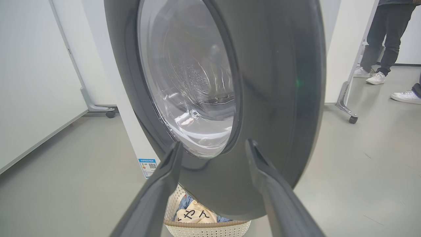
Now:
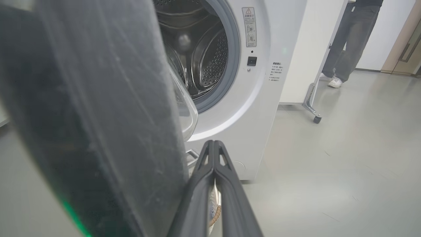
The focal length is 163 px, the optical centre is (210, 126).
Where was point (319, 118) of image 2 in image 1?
[355, 118]
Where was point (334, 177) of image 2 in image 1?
[376, 180]
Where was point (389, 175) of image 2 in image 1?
out of view
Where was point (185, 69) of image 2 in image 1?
[215, 76]
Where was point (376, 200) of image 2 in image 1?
out of view
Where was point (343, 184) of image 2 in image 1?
[387, 188]
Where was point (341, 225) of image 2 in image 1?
[386, 230]
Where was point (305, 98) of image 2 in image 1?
[338, 98]
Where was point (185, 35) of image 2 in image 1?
[216, 45]
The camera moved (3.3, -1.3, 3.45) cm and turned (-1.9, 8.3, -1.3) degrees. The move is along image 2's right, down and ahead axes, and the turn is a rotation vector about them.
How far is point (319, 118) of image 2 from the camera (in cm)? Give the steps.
In image 1: (355, 118)
Lens distortion: too large to triangulate
Estimated depth: about 112.7 cm
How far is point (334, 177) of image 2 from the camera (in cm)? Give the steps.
In image 1: (376, 180)
Lens distortion: too large to triangulate
Estimated depth: about 73.0 cm
